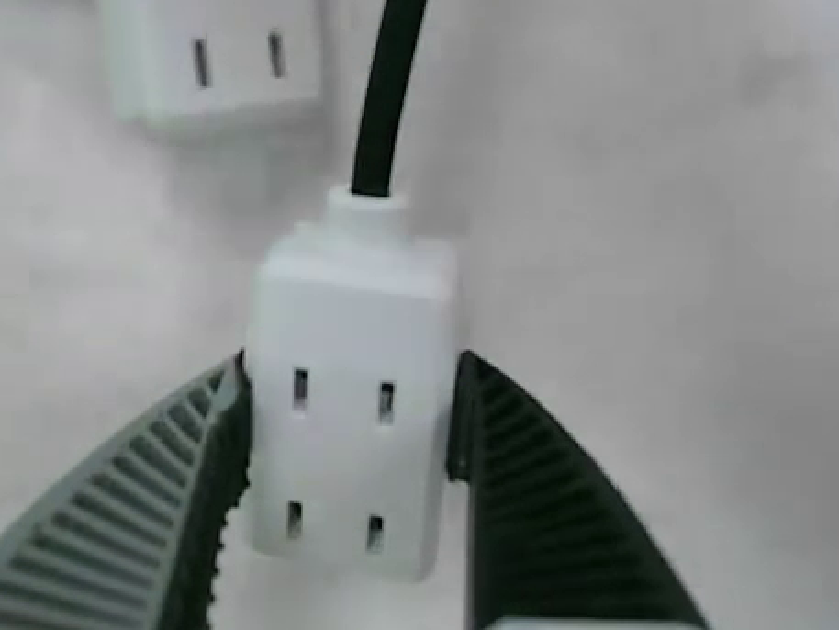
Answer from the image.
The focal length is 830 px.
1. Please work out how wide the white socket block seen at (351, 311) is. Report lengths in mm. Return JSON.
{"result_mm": 28}
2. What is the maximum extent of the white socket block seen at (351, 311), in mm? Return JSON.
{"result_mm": 51}
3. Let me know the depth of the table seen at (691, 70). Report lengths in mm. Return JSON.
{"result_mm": 134}
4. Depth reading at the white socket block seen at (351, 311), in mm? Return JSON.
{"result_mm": 107}
